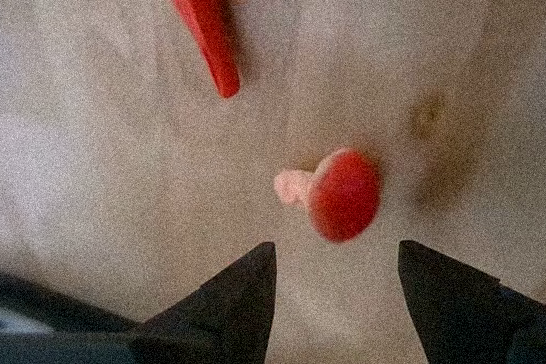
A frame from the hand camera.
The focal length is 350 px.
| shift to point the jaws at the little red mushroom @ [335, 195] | 0 inches to the left, 1 inch up |
